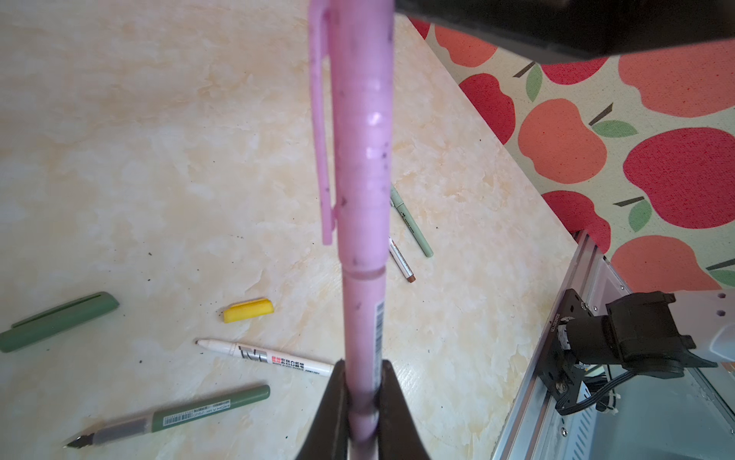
Operator: Measure how far the white pen seen at 266,357 and the lilac-pink cap seen at 360,119 are from each other.
Robot: Approximately 23.6 centimeters.
Operator: Given the uncapped dark green pen seen at 190,412 and the lilac-pink pen seen at 364,311, return the one closer to the camera.
Robot: The lilac-pink pen.
Operator: Which is at a greater distance from the camera, the spot at 438,193 or the yellow cap seen at 248,309?
Robot: The spot at 438,193.
Operator: Tell me how far into the scene the lilac-pink cap seen at 360,119 sits, measured from the camera.
Robot: Approximately 5.1 centimeters.
Operator: whether the spot at 562,114 is farther from the viewer than the white pen seen at 266,357
(yes/no)
Robot: Yes.
Operator: Need to know if the spot at 456,327 is further from the camera than the spot at 206,442. (yes/no)
Robot: Yes.
Operator: So how far away from us is the spot at 103,65 in this picture?
Robot: Approximately 27.2 centimeters.
Operator: Camera distance of the spot at 645,76?
Robot: Approximately 45.5 centimeters.
